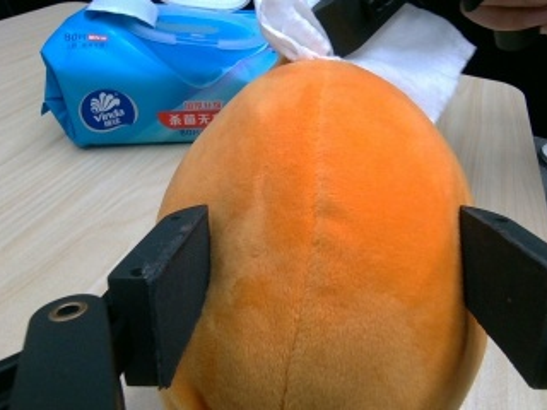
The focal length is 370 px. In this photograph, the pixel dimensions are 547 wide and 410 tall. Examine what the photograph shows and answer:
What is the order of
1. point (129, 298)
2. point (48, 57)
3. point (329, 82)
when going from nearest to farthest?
point (129, 298), point (329, 82), point (48, 57)

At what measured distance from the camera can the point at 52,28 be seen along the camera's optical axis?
455 millimetres

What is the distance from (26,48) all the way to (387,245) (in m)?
0.467

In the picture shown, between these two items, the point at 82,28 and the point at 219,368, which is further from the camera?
the point at 82,28

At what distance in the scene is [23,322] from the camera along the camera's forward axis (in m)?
0.175

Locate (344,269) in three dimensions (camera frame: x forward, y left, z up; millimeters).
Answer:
(77, -15, -13)

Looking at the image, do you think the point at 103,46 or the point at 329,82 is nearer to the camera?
the point at 329,82

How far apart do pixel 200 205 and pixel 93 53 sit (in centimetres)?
20.0

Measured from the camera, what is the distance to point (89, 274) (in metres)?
0.195

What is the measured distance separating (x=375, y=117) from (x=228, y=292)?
55 millimetres

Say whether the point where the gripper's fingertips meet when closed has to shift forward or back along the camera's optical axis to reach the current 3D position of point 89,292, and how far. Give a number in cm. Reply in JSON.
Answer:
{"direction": "forward", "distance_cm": 7.4}

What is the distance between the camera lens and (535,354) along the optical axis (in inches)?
2.52

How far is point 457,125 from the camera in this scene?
312 millimetres

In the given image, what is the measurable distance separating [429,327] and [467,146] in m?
0.254

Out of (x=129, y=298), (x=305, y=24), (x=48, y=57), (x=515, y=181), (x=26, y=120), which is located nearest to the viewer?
(x=129, y=298)

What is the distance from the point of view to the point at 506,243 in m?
0.071

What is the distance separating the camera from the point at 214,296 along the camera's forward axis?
85 millimetres

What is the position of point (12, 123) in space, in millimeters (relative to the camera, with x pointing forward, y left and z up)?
(298, 200, 63)

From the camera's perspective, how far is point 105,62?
238mm

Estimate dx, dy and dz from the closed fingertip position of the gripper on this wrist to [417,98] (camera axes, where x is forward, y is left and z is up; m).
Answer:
(0.043, -0.045, 0.054)

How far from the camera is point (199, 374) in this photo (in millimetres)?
83

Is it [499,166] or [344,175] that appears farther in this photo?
[499,166]

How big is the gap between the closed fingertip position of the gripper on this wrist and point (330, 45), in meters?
0.076

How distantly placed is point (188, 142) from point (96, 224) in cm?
9.2

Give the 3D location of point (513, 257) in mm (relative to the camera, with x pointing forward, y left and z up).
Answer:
(69, -47, -10)

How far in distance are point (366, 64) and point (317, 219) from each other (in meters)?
0.101

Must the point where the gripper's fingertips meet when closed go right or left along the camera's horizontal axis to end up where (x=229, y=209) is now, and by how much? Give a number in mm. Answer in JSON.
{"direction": "left", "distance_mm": 28}
